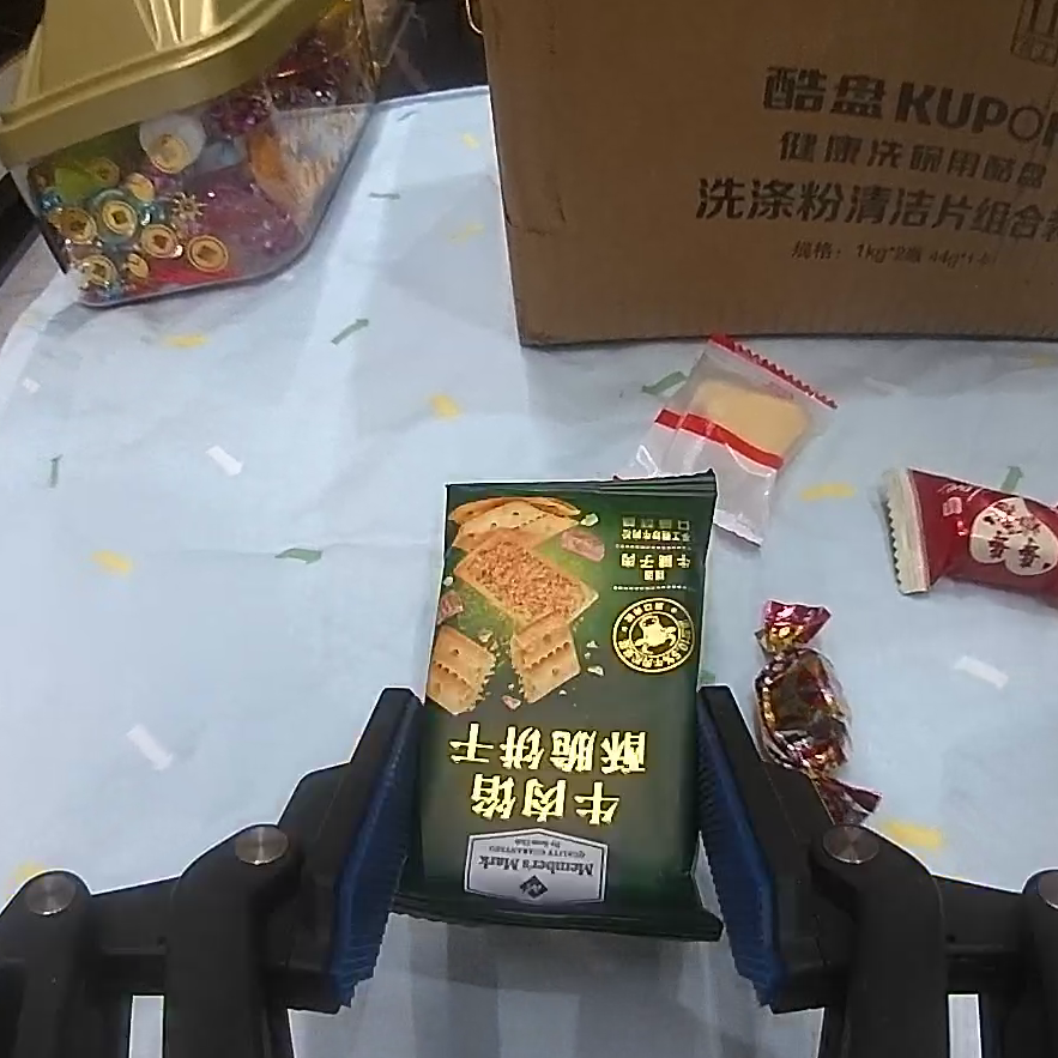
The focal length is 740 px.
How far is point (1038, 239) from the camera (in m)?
0.190
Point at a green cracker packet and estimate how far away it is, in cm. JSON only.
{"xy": [564, 659], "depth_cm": 11.7}
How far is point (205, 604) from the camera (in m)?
0.181
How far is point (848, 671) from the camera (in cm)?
16.2
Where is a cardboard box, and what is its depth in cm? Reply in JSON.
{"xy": [785, 97], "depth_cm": 15.9}
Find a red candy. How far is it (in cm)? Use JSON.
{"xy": [951, 530], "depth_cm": 16.9}
